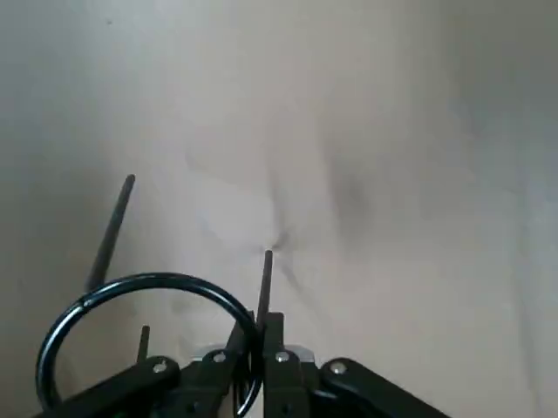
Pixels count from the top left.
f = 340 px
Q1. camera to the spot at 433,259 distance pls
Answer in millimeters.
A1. Approximately 251 mm.

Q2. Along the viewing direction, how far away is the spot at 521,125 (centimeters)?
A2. It's roughly 24 cm from the lens.

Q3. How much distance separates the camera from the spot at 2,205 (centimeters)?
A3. Looks like 29 cm.

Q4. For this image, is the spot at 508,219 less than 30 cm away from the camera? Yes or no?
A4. Yes

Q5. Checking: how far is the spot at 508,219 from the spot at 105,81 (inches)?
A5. About 13 in apart.

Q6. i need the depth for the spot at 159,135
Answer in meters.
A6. 0.27 m from the camera.

